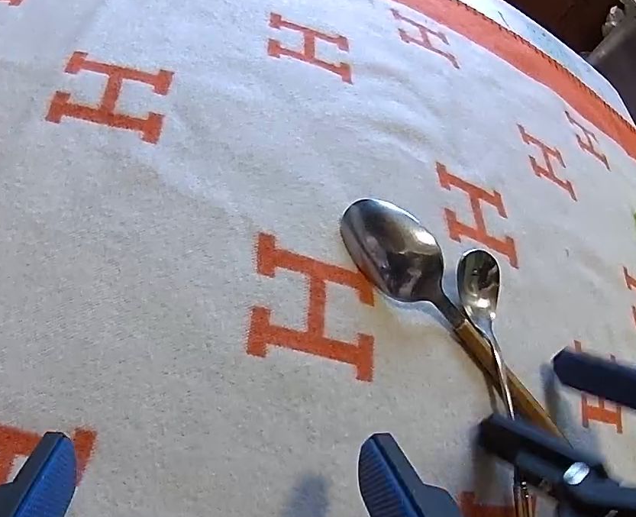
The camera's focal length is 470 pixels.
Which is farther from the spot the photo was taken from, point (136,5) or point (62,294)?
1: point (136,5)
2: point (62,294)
1
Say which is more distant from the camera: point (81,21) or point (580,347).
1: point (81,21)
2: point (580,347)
2
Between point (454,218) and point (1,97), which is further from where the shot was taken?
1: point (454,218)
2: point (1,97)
1
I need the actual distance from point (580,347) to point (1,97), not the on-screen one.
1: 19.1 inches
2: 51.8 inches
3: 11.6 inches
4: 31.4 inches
3
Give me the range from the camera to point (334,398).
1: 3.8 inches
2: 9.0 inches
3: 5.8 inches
3
